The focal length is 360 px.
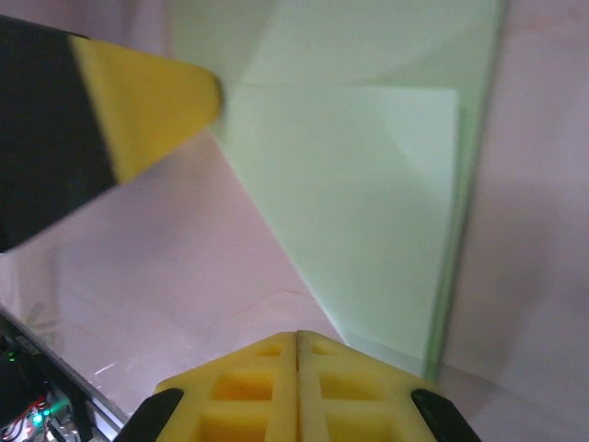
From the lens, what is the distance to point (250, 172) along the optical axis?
117 mm

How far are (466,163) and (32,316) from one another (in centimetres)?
38.3

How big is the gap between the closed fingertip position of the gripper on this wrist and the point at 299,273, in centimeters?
2.8

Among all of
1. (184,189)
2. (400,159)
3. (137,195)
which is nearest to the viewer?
(400,159)

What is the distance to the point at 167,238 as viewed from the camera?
0.514ft

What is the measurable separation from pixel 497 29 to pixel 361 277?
2.59 inches

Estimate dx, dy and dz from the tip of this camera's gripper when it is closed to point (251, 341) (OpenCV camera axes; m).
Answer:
(-0.017, 0.013, 0.047)

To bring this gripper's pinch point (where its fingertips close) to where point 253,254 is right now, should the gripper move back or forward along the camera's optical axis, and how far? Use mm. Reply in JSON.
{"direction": "forward", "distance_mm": 33}

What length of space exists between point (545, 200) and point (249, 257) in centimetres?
8.9

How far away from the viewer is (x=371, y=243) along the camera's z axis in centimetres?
9.8

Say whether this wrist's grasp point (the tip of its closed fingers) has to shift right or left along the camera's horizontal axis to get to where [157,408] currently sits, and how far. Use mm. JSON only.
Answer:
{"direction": "left", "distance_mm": 24}

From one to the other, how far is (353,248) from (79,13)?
150mm

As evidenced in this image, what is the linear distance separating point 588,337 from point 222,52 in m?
0.118

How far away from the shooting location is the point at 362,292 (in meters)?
0.104

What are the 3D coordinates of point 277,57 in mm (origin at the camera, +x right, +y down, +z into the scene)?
(-4, -45, 99)

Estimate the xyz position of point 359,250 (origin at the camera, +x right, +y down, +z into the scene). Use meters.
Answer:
(0.019, 0.008, 0.101)

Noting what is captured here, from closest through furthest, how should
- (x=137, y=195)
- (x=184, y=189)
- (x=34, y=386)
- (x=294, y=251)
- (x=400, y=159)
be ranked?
(x=400, y=159) → (x=294, y=251) → (x=184, y=189) → (x=137, y=195) → (x=34, y=386)

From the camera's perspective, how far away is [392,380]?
0.219 feet

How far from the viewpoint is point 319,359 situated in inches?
2.94

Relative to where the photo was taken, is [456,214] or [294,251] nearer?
[456,214]

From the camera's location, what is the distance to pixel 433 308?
0.092 meters

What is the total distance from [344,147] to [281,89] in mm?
25

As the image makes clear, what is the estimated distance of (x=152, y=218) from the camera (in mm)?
160

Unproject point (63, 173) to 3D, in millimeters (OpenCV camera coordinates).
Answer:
(-57, -12, 90)

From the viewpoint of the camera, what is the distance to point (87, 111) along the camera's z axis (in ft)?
0.283

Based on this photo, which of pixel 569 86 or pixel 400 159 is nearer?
pixel 569 86

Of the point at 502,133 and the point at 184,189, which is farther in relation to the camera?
the point at 184,189
